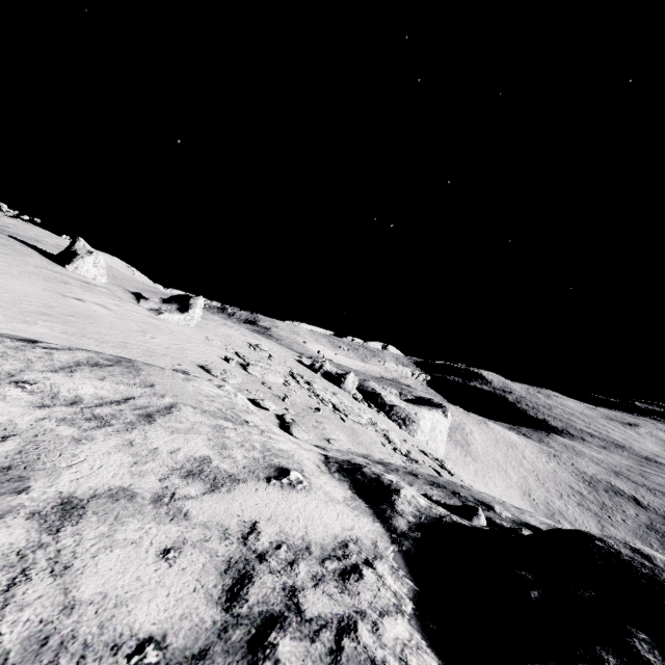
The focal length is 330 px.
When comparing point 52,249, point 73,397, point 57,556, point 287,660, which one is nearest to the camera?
point 287,660

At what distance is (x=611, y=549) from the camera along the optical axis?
20.8 feet

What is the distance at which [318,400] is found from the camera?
24875 mm

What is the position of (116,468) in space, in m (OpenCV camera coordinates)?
(-3.44, 2.16, 5.31)

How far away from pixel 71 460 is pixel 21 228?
47.5 m

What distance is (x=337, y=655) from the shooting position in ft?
11.8

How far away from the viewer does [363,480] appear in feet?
27.2

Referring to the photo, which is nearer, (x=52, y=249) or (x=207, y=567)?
(x=207, y=567)

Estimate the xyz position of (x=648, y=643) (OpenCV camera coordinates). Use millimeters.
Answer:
(4163, 4095, 4375)

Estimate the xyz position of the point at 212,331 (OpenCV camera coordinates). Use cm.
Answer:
(-977, -4, 2708)

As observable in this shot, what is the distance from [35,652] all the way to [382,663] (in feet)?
10.9

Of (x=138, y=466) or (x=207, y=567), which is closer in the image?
(x=207, y=567)

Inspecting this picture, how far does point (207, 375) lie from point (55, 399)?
905 cm

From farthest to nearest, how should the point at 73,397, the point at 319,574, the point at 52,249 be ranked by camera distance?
1. the point at 52,249
2. the point at 73,397
3. the point at 319,574

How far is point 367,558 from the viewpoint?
527 cm

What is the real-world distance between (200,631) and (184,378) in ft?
26.2

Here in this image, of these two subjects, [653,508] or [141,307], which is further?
[653,508]

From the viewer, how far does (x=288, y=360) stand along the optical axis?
37.0 meters

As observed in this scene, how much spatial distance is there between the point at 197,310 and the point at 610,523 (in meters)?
85.0

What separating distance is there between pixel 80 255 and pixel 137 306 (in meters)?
4.97

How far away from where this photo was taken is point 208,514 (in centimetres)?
504

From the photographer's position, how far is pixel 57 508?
4258mm

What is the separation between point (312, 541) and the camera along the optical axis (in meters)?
5.22
